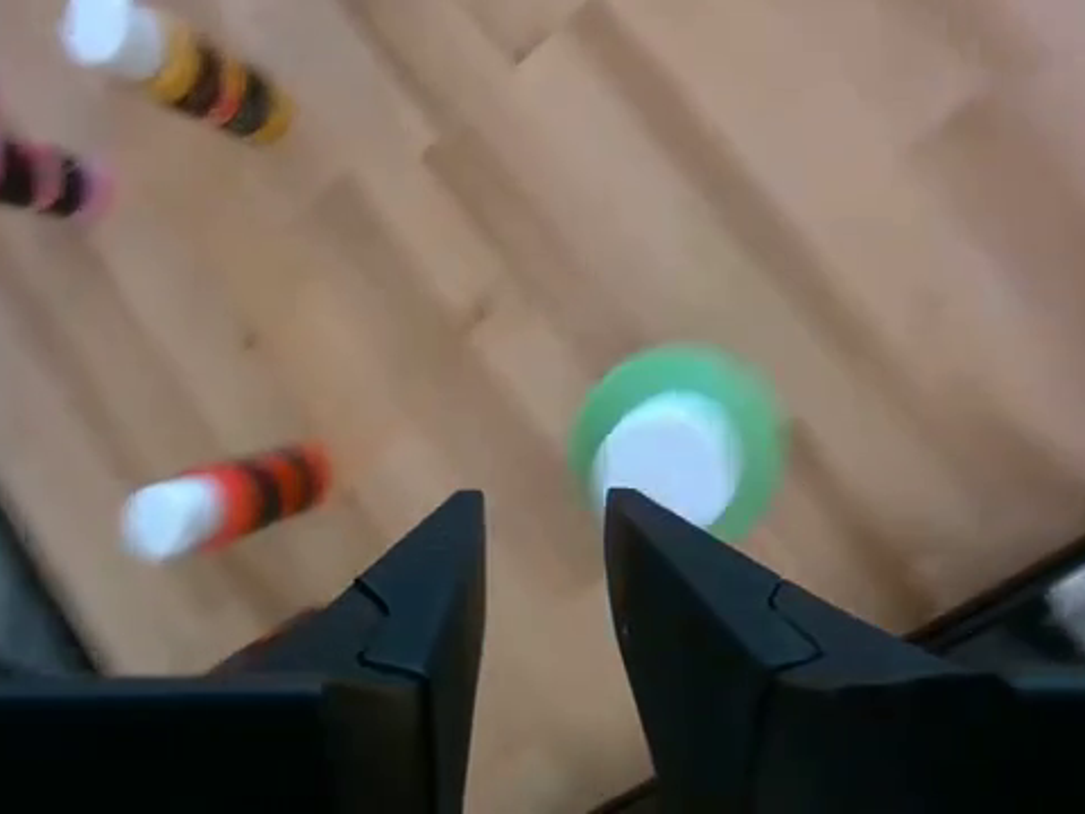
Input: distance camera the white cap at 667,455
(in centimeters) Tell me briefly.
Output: 14.7 centimetres from the camera.
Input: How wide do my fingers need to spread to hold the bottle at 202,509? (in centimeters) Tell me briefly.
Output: Looks like 3.0 centimetres.
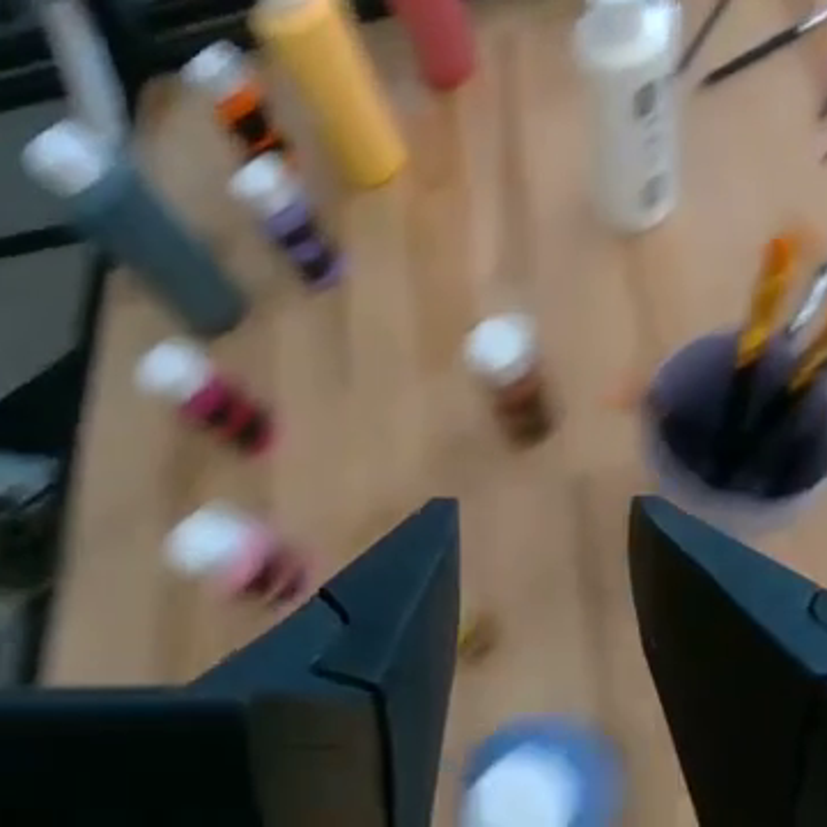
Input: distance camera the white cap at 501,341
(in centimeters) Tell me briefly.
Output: 34.8 centimetres from the camera.
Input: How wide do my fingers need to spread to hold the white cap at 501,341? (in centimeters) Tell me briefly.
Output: Looks like 3.2 centimetres.
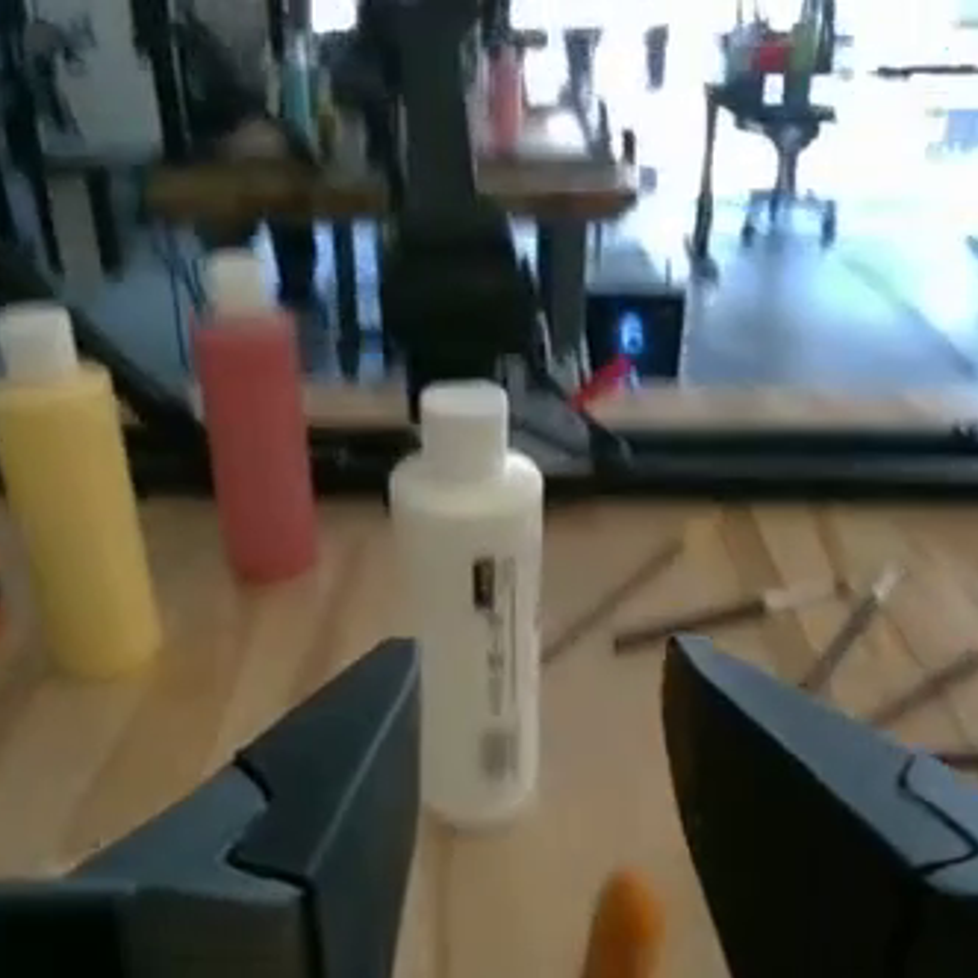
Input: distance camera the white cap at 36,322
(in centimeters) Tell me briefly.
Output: 37.4 centimetres from the camera.
